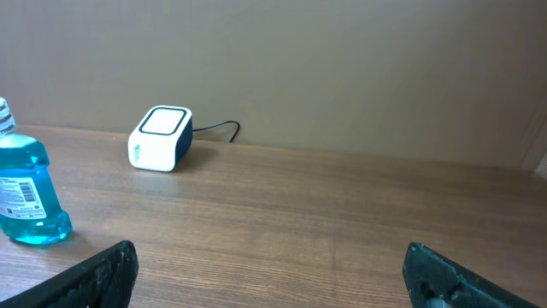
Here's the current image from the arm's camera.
Q: how far are the fingertips from the blue mouthwash bottle near <35, 222>?
358 millimetres
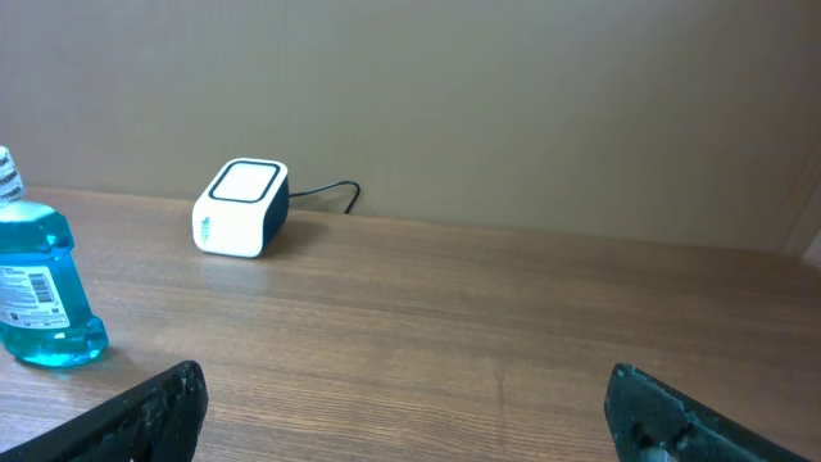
Q: how far are the fingertips from the blue mouthwash bottle near <53, 333>?
358 millimetres
